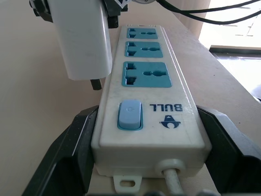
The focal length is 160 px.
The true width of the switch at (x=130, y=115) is 0.5 in.
